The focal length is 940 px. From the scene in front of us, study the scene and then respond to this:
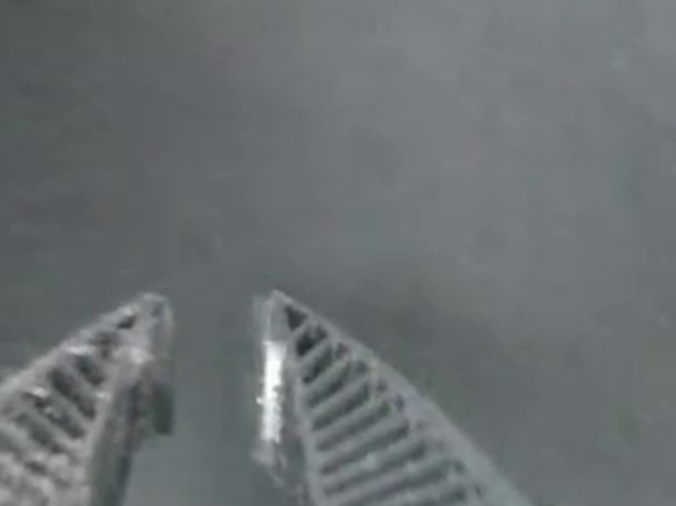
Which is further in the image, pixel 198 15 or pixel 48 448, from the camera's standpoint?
pixel 198 15

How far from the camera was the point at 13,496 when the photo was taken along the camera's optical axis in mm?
93

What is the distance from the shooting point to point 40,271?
16.1 centimetres

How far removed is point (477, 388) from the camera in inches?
7.20

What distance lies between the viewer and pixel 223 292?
0.171 meters

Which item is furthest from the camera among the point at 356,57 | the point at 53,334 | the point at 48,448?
the point at 356,57

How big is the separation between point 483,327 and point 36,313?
0.084m

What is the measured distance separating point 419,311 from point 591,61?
0.068m

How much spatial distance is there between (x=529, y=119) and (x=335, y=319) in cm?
6.0

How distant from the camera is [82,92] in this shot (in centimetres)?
16.9

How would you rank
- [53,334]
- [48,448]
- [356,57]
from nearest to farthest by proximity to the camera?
1. [48,448]
2. [53,334]
3. [356,57]

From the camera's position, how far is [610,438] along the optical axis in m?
0.189

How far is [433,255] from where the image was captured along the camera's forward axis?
185 millimetres

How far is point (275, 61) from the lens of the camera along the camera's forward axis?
183mm

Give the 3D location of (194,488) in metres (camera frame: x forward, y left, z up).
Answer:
(0.163, 0.025, -0.040)

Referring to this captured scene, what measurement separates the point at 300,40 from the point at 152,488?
0.291 ft

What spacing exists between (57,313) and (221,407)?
33 millimetres

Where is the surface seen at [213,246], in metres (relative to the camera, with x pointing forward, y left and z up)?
(0.172, 0.023, 0.001)

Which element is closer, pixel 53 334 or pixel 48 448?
pixel 48 448

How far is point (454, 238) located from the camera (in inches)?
7.38

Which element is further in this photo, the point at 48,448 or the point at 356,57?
the point at 356,57

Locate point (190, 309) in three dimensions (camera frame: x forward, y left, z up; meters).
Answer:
(0.168, 0.026, -0.010)

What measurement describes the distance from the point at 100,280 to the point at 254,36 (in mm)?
57
